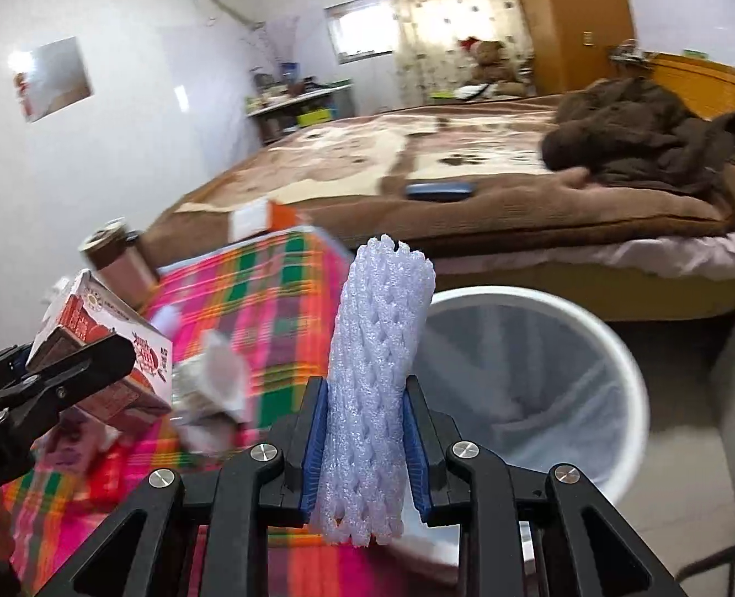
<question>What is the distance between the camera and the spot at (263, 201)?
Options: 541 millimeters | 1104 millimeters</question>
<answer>541 millimeters</answer>
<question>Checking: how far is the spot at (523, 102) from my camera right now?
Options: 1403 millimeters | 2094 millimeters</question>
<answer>1403 millimeters</answer>
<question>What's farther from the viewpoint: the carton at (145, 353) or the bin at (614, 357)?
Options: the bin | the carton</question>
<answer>the bin</answer>
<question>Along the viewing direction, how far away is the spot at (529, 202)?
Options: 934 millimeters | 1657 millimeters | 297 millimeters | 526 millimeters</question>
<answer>526 millimeters</answer>
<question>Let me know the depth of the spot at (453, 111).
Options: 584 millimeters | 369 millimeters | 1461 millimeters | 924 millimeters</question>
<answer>1461 millimeters</answer>
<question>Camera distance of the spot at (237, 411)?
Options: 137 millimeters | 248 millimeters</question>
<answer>248 millimeters</answer>
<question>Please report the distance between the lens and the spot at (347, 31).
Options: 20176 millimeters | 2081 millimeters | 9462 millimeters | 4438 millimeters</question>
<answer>2081 millimeters</answer>
